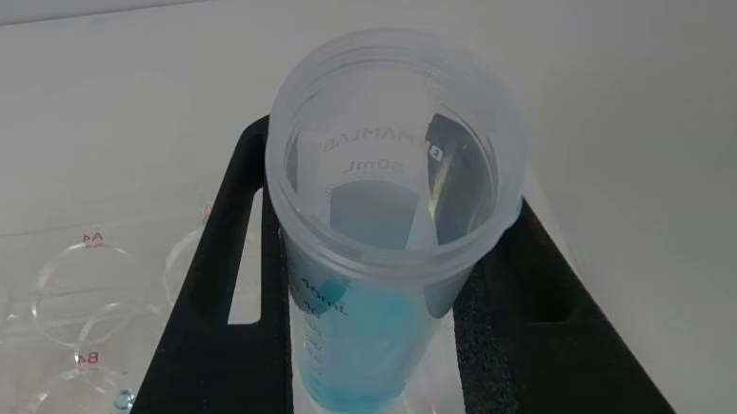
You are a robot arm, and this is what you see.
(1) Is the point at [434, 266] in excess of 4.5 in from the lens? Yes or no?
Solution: No
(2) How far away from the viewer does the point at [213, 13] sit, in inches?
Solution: 12.9 in
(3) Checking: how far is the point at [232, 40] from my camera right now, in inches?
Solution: 12.6 in
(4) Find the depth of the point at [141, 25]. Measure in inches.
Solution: 12.6 in
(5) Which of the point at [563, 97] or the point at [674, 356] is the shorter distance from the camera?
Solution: The point at [674, 356]
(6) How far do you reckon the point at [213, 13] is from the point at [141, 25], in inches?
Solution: 1.6 in
